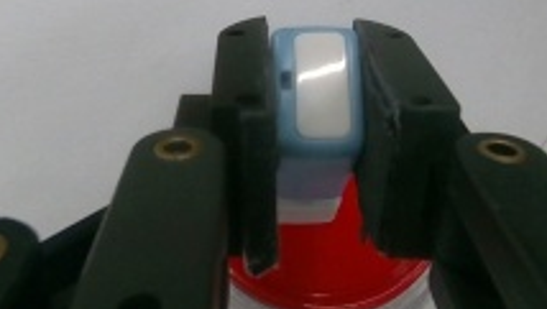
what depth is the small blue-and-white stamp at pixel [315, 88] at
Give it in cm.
10.3
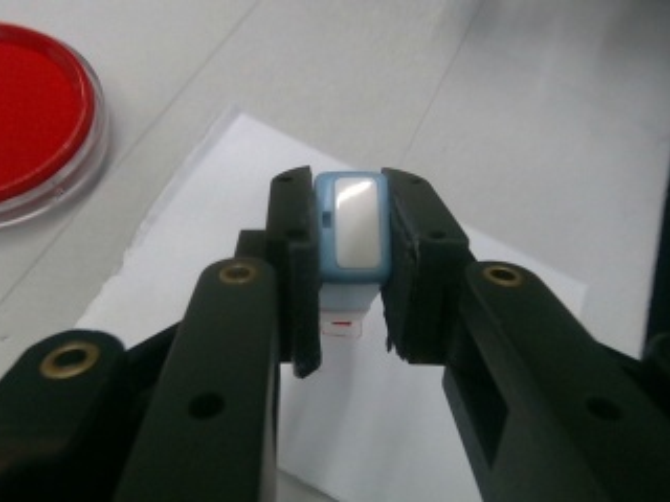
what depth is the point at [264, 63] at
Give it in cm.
19.2
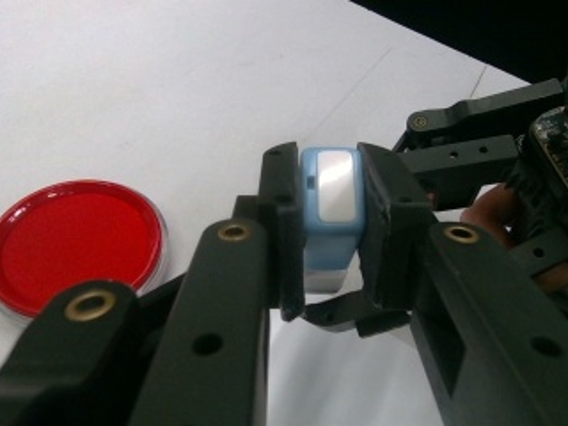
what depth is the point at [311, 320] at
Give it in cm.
12.6
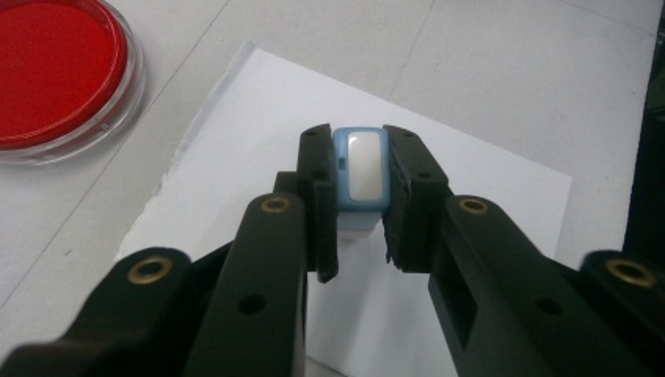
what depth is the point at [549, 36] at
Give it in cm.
16.7
